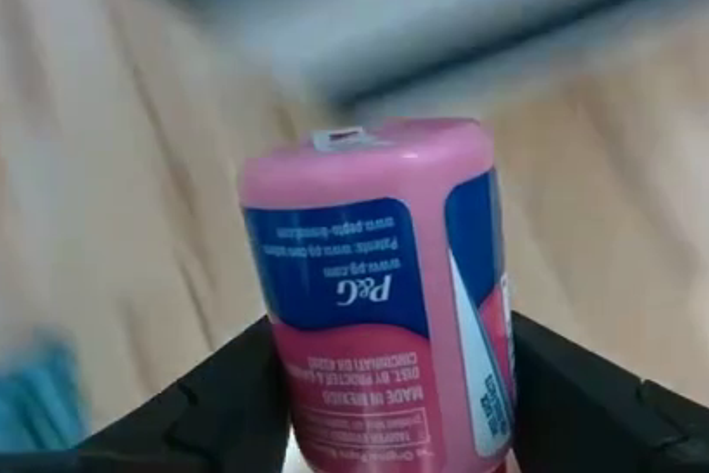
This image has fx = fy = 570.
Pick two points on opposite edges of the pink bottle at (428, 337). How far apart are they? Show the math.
Physical span ≈ 3.4 cm
Edges: (280, 356), (508, 327)
Span in the image = sqrt((508 - 280)^2 + (356 - 327)^2) = 230 px
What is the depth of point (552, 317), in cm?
25.6
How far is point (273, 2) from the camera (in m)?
0.312
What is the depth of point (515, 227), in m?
0.265
